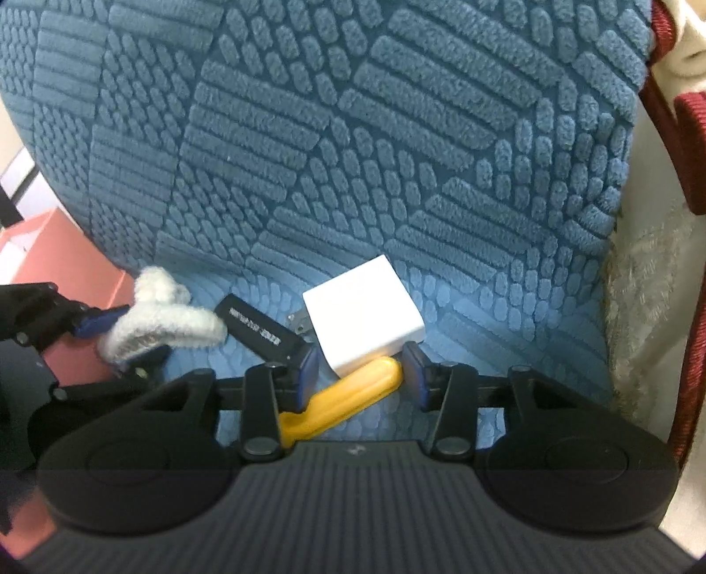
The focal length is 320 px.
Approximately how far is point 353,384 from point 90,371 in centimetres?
22.1

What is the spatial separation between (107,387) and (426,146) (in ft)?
0.672

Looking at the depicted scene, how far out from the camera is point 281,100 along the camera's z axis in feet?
0.421

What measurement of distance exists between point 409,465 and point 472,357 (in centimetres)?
12.5

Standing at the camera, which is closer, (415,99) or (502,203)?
(415,99)

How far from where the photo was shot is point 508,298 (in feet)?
0.570

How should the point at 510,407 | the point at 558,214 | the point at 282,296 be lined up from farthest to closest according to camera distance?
the point at 282,296 → the point at 558,214 → the point at 510,407

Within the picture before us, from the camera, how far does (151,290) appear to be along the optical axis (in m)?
0.203

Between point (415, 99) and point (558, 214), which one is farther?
point (558, 214)

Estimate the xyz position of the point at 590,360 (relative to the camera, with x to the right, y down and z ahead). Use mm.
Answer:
(131, 50, 140)

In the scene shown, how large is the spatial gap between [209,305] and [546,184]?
0.232 m

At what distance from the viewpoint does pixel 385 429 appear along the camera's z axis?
151 millimetres

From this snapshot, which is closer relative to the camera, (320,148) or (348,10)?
(348,10)

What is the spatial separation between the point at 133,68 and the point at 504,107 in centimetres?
17.7

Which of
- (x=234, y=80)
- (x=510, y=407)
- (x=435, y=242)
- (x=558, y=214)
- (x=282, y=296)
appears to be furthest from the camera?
(x=282, y=296)

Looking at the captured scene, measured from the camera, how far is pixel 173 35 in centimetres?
9.9

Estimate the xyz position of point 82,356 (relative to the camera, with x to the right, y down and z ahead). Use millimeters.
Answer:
(-215, 68, 181)

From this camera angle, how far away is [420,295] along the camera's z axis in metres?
0.190

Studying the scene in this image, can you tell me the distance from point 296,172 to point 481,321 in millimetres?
130

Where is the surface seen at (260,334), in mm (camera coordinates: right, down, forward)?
(-60, 40, 196)

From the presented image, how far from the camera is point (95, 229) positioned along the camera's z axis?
198mm

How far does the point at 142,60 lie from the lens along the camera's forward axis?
0.352 ft

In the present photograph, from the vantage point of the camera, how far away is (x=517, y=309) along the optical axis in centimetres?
16.9
